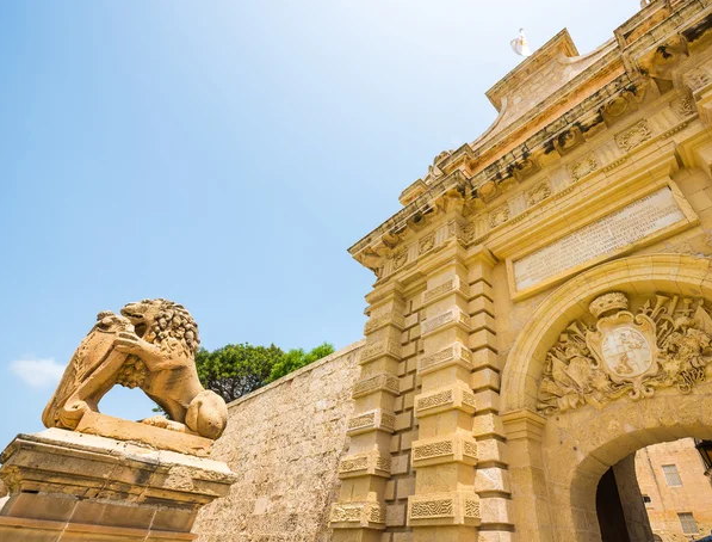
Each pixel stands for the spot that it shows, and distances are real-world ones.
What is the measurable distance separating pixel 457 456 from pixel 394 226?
4.75m

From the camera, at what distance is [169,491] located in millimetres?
3362

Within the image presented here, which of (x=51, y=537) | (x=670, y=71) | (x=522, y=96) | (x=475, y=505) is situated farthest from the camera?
(x=522, y=96)

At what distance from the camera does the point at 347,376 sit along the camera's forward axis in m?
10.7

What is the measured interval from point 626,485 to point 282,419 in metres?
8.65

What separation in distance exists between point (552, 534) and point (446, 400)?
179 centimetres

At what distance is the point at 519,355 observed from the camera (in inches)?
217

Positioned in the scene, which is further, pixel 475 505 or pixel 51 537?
pixel 475 505

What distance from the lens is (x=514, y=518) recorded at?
14.9 feet

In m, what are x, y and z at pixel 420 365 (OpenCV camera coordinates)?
(1.00, 1.46, 6.12)

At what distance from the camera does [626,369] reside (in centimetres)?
464

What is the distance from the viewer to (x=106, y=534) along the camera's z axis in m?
3.06

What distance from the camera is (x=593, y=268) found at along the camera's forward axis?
17.3 ft

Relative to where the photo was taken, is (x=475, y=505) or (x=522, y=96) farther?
(x=522, y=96)

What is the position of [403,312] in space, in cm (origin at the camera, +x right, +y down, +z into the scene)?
(92, 79, 761)

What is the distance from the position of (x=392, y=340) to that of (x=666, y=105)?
5380 mm

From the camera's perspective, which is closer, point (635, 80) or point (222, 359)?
point (635, 80)

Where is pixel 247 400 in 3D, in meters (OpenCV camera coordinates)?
(-3.93, 4.69, 14.35)

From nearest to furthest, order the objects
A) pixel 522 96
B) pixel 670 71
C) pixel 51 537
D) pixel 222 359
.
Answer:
1. pixel 51 537
2. pixel 670 71
3. pixel 522 96
4. pixel 222 359

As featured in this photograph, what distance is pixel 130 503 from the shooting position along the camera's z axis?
3.24 metres

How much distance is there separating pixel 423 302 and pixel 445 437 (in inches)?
98.2

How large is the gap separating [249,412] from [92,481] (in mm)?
11253

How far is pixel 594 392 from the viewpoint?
15.9 ft
